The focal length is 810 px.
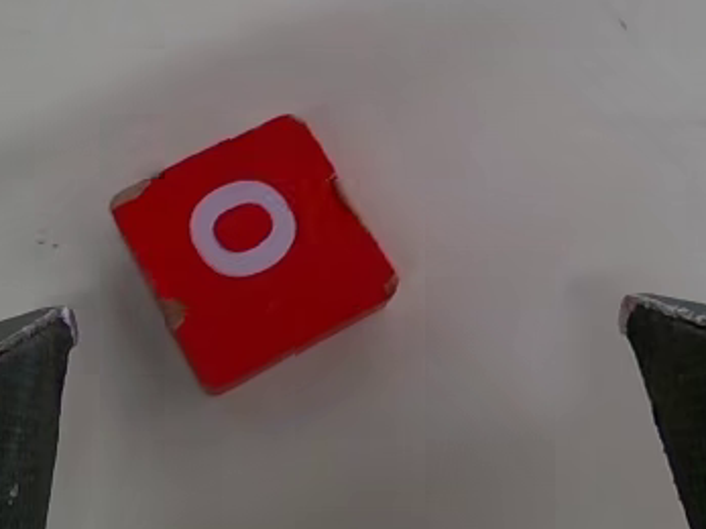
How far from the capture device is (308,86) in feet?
0.435

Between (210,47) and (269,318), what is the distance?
5.1 cm

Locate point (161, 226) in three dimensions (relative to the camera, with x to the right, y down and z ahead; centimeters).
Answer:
(-2.7, -0.5, 11.3)

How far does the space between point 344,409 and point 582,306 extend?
1.57 inches

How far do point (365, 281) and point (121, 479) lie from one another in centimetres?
4.3

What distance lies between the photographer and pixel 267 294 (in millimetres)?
111

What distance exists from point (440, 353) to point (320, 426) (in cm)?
2.1

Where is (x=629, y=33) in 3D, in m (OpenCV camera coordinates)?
(0.048, -0.041, 0.146)

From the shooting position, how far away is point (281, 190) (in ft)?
0.382

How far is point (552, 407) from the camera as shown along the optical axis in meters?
0.118

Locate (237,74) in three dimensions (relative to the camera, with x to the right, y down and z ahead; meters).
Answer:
(-0.019, -0.031, 0.132)

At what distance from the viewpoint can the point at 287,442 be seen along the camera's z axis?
0.113 meters

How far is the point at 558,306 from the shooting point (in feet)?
0.409

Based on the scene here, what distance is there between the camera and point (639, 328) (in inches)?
4.00

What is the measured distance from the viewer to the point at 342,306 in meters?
0.112

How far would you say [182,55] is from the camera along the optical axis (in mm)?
132

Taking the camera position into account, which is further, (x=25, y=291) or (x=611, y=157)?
(x=611, y=157)

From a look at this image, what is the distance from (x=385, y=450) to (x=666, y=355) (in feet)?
0.130
